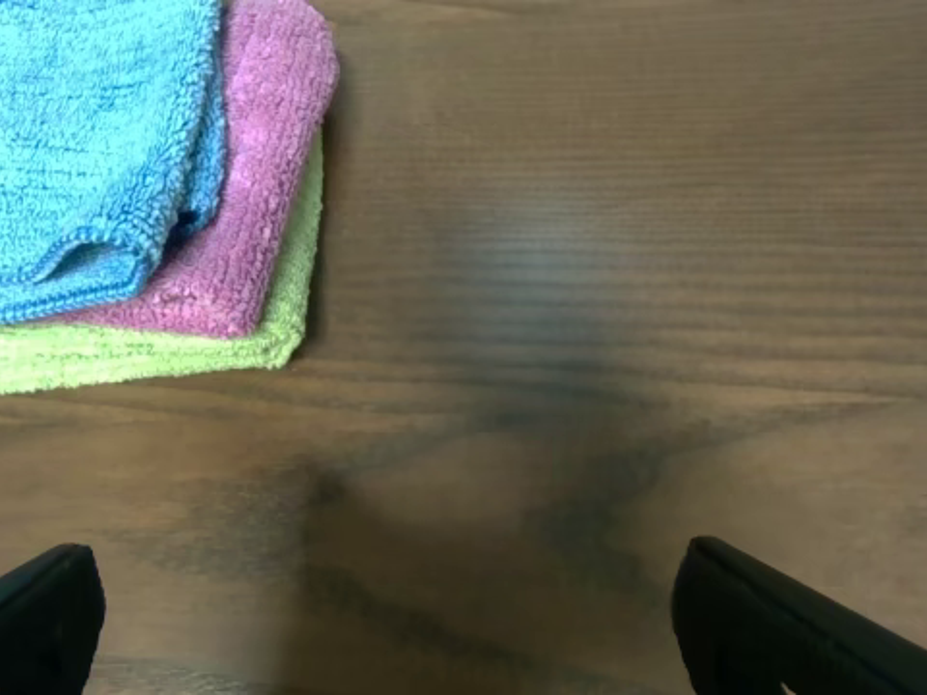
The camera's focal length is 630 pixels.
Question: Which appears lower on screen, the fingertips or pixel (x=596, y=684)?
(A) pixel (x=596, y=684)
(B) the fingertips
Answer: (A)

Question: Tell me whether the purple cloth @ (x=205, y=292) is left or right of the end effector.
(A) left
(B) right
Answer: (A)

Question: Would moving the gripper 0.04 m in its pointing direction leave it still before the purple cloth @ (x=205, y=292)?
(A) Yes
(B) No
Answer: (A)

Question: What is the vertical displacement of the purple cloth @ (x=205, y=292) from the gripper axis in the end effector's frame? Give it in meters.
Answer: Up by 0.011 m.

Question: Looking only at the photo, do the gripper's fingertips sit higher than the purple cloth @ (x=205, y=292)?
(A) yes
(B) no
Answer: (B)

